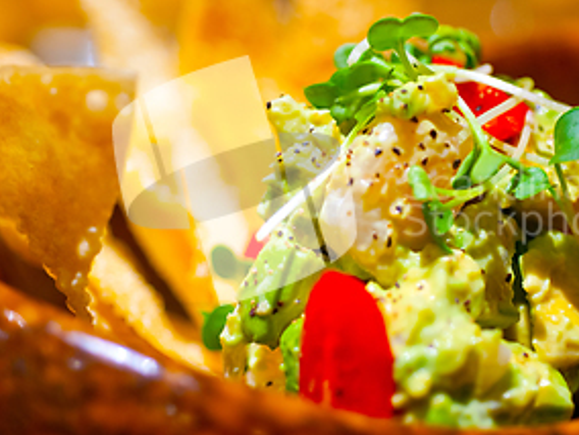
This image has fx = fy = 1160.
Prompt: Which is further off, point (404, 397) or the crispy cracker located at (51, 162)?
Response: The crispy cracker located at (51, 162).

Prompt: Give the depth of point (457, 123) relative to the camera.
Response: About 8.8 in.

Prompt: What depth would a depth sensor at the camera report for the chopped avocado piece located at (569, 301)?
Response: About 8.6 in.

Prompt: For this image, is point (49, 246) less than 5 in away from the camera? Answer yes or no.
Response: No.

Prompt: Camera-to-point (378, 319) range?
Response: About 7.8 in.

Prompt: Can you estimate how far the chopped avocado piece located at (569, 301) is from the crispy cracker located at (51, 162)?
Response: About 4.1 in.

